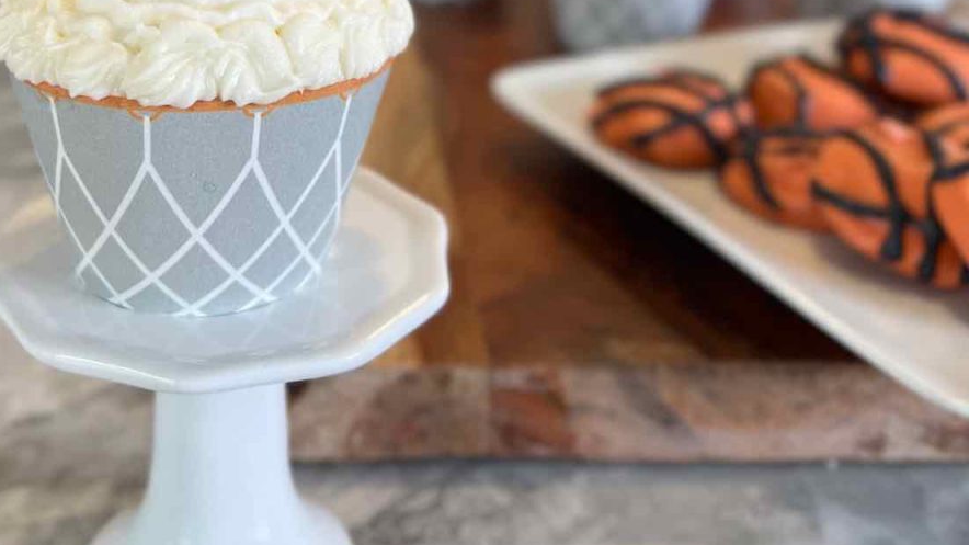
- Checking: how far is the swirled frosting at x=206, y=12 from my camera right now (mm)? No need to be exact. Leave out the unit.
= 336
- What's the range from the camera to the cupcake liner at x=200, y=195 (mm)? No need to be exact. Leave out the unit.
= 343
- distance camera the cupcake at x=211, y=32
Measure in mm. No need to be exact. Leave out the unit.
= 331
